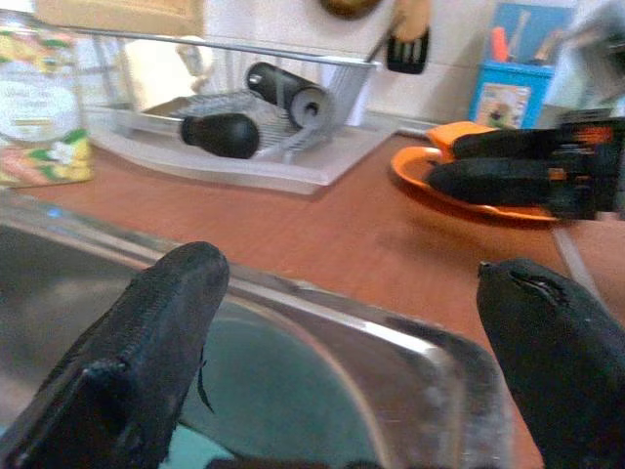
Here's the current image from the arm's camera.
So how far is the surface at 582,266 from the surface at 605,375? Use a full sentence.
Between the surface at 582,266 and the surface at 605,375, the distance is 29.9 centimetres.
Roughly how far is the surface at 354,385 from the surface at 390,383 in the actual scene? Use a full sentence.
The estimated distance from the surface at 390,383 to the surface at 354,385 is 1.6 centimetres.
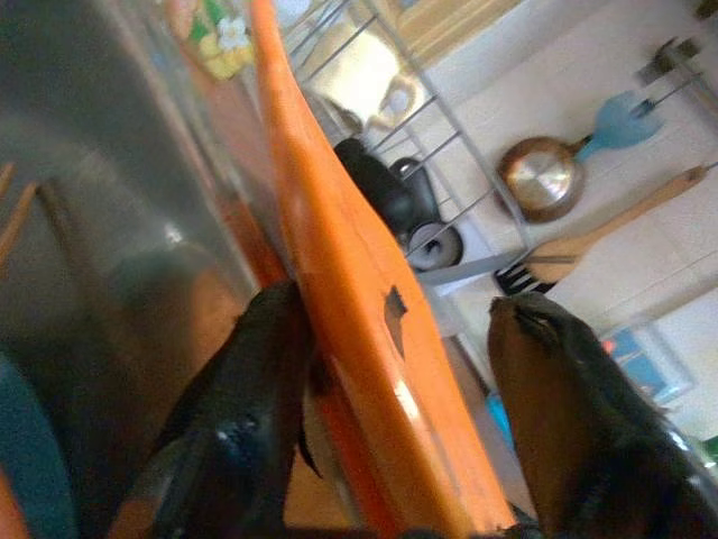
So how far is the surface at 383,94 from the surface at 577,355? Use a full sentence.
Between the surface at 383,94 and the surface at 577,355, the distance is 40.1 centimetres.
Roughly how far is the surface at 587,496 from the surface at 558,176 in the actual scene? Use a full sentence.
The estimated distance from the surface at 558,176 to the surface at 587,496 is 77.8 centimetres.
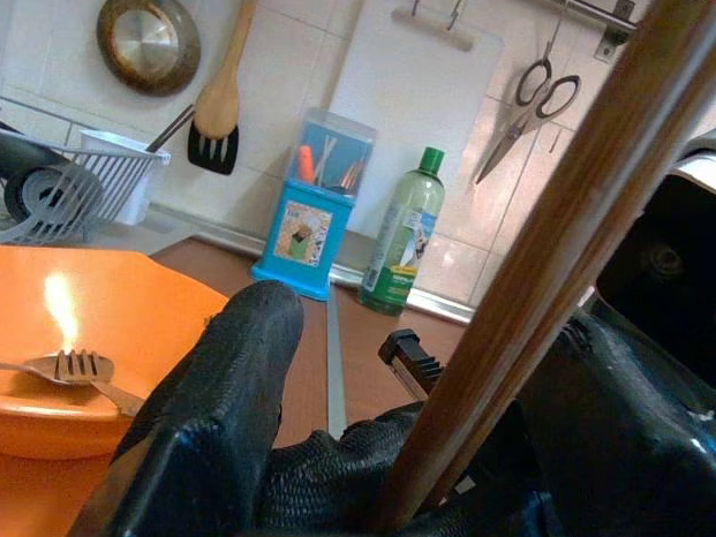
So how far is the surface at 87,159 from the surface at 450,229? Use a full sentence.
Between the surface at 87,159 and the surface at 450,229, the distance is 55.0 centimetres.
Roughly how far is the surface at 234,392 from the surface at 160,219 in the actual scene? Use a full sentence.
The estimated distance from the surface at 160,219 to the surface at 234,392 is 71.0 centimetres.
